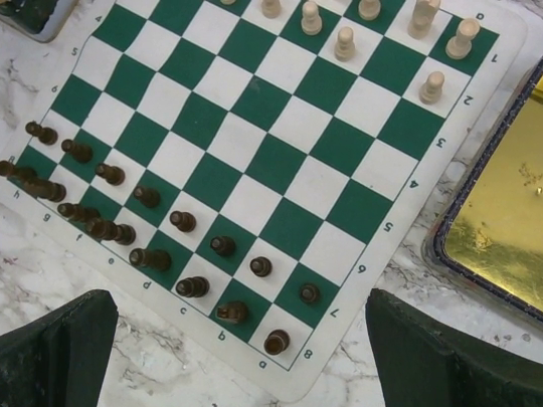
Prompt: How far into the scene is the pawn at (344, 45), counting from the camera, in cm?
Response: Looks like 32.3 cm.

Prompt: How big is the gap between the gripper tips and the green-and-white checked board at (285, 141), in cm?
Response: The gap is 21.9 cm.

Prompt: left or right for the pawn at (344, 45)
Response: Right, as far as I can tell.

